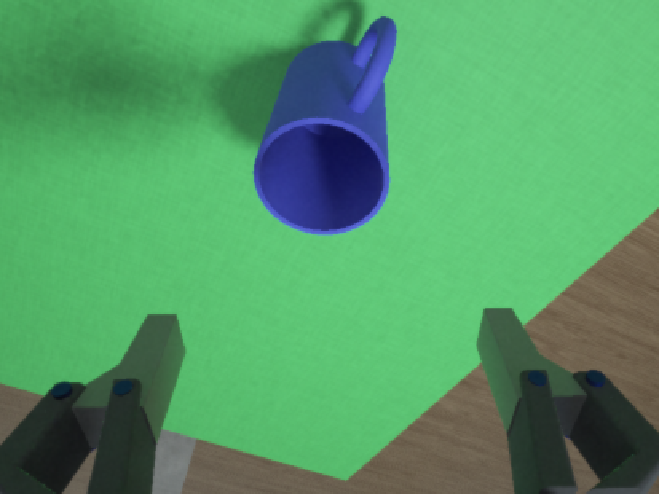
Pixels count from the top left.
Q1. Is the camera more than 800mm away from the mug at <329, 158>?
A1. no

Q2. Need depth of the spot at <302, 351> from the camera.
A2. 523mm

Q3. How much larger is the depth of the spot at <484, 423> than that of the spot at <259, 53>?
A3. 1595mm

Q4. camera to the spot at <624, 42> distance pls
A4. 307mm

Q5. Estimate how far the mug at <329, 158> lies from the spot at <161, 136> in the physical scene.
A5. 131mm

